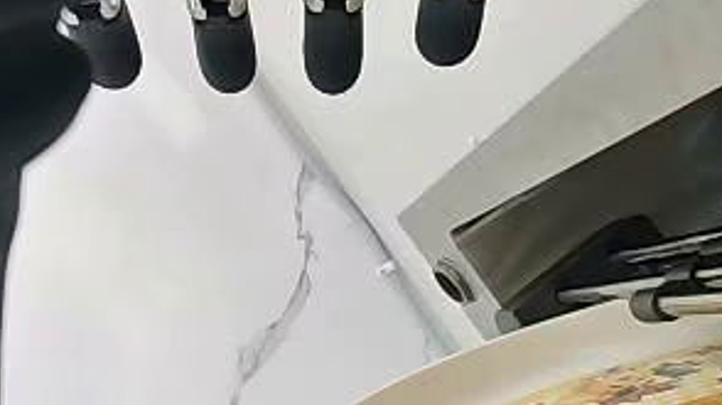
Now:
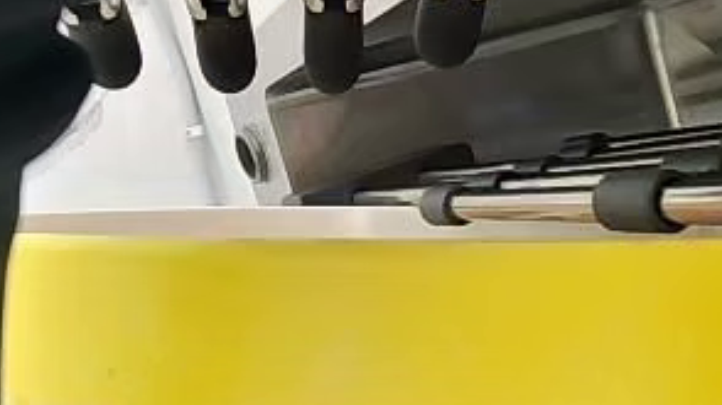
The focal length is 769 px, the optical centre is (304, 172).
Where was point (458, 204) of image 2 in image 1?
[664, 304]
